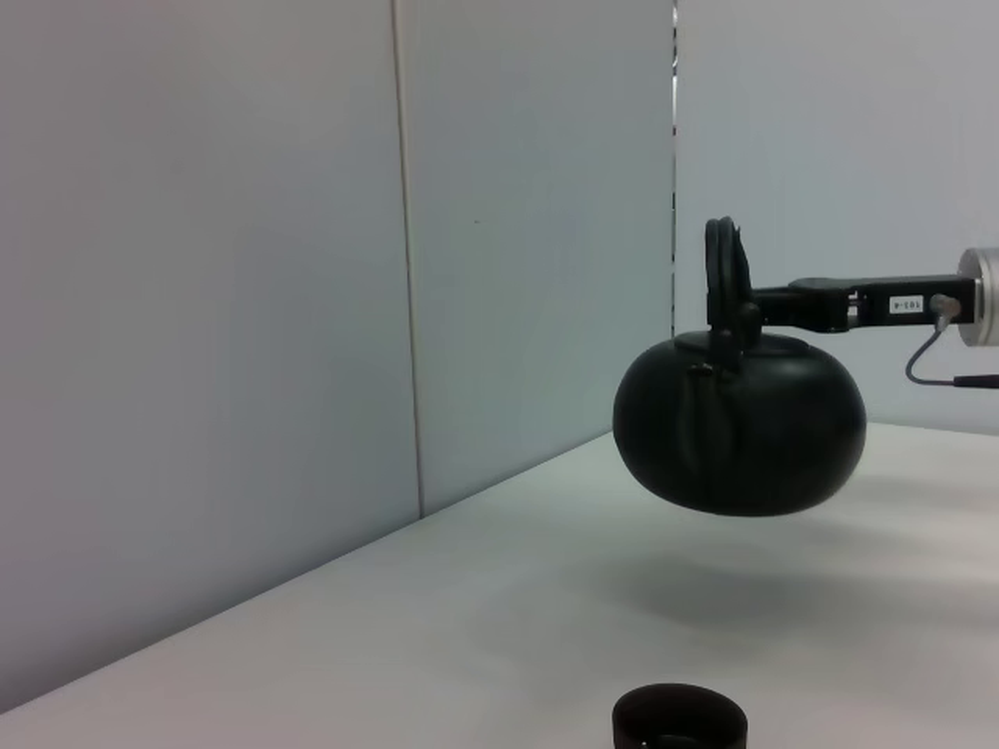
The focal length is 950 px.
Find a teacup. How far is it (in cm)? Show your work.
Position in the image: (679, 720)
Edges: (612, 716), (745, 716)
Size in the image = 745 - 612 = 133 px
Actual size ≈ 5.1 cm
Depth = focal length · actual size / size in the image = 950 · 5.1 / 133 = 36.4 cm
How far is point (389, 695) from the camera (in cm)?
45.0
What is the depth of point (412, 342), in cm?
66.8
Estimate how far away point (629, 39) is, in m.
0.867
